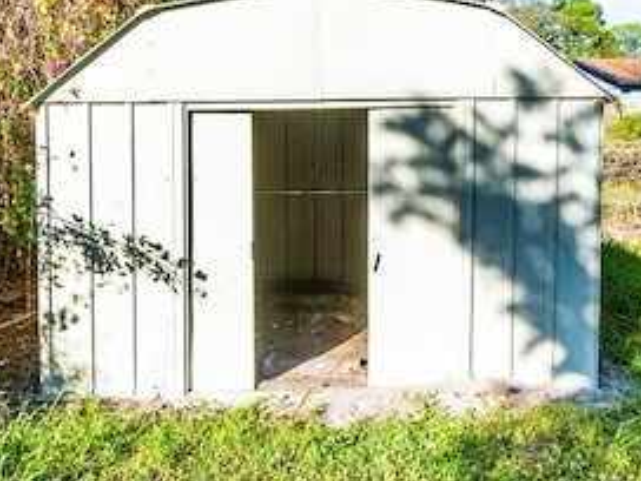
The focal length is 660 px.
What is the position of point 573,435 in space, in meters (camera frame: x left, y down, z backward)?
(-1.26, 0.94, -3.48)

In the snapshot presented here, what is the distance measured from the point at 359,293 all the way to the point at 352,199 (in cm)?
90

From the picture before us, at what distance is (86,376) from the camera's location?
153 inches

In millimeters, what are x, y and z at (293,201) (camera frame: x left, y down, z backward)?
(271, -416, -6600)

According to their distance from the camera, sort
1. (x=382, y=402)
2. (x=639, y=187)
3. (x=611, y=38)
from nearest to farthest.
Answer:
(x=382, y=402)
(x=639, y=187)
(x=611, y=38)

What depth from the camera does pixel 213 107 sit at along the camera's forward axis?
12.1 ft

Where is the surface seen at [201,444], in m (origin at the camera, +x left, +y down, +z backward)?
(0.58, 0.97, -3.40)

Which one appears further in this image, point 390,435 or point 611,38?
point 611,38

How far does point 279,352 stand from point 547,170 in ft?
7.40

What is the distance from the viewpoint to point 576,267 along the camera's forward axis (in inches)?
151

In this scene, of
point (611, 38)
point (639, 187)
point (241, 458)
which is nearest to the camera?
point (241, 458)

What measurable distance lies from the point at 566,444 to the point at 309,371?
5.42 feet

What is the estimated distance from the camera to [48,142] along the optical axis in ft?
12.0

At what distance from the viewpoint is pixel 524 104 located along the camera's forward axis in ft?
12.0

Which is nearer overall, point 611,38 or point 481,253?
point 481,253

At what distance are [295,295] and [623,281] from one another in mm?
2948

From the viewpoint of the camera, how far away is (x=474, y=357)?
397cm

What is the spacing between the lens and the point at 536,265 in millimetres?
3843

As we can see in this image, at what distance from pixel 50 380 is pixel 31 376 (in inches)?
17.9

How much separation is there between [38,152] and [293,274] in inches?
136

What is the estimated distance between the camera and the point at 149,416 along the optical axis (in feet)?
12.1

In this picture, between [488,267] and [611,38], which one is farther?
[611,38]

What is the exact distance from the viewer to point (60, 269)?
149 inches
